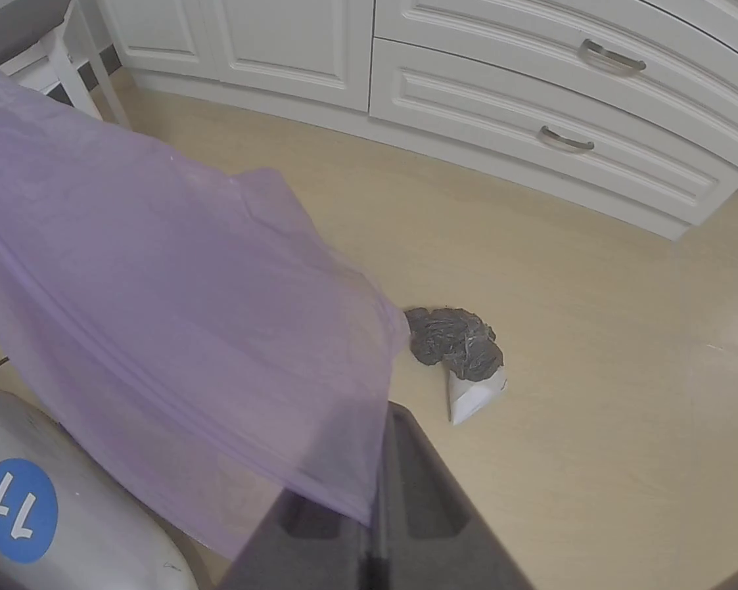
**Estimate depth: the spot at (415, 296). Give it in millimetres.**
I'd estimate 580 mm.

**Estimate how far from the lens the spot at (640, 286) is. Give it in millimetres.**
Depth: 607 mm.

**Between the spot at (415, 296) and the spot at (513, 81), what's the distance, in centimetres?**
Looks like 41.2 cm.

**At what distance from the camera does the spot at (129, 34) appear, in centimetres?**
Roughly 60.5 cm.

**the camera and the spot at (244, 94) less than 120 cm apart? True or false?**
true

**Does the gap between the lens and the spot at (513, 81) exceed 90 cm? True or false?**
false

